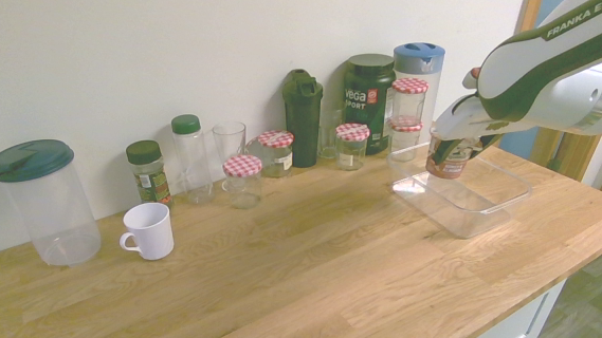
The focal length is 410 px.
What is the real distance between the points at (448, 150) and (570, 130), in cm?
22.9
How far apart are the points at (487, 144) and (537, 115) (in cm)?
26.5
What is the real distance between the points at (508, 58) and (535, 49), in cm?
3.3
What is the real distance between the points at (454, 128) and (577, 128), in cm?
17.1
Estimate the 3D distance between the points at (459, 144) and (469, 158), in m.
0.095
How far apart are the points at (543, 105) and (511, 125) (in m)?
0.227
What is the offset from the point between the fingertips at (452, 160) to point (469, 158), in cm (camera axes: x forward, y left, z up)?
-0.1, -3.2, 0.2
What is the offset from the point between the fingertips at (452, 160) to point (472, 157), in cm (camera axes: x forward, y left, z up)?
-0.9, -3.5, 0.3
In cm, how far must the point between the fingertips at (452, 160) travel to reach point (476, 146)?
4.8
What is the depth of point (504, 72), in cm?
48.2
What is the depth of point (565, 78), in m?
0.471
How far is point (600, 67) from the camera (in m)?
0.479
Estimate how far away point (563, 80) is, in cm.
47.1
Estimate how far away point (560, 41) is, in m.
0.424
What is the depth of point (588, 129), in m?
0.514
